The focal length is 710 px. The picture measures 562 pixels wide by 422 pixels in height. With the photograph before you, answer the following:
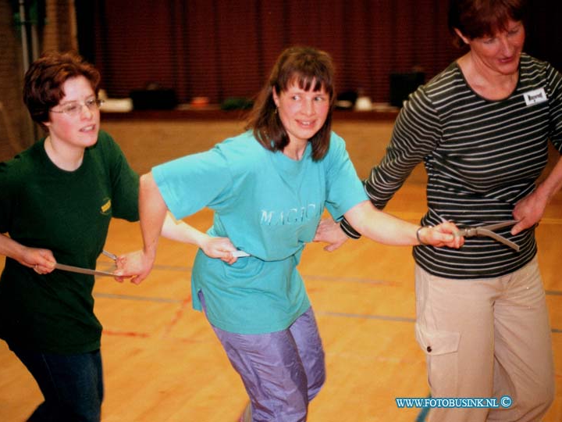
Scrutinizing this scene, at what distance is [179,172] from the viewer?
212 cm

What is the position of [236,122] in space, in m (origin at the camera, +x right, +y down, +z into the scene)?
(-0.61, -1.20, 9.55)

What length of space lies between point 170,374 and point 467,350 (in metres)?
1.96

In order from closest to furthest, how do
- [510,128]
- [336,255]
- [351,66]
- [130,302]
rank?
[510,128] < [130,302] < [336,255] < [351,66]

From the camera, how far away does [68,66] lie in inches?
93.2

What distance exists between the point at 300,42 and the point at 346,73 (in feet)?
2.51

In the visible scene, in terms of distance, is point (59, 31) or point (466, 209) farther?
point (59, 31)

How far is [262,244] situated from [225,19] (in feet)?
26.6

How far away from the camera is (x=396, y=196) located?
8341 mm

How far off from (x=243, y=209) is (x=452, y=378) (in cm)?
90

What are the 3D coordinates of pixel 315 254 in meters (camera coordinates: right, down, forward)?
(0.30, 0.38, 6.15)

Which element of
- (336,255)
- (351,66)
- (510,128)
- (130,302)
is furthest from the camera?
(351,66)

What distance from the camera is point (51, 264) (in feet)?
7.33

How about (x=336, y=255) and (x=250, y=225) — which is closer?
(x=250, y=225)

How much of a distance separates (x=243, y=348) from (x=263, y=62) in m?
7.98

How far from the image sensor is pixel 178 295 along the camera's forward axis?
202 inches

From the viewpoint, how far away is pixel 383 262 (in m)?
5.83

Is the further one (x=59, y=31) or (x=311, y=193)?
(x=59, y=31)

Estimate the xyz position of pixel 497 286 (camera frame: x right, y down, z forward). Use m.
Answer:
(0.71, 0.25, 2.34)

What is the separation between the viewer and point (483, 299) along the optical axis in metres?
2.34

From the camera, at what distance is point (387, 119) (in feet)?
29.7

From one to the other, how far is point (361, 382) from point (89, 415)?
1683 millimetres

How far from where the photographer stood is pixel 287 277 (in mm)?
2401
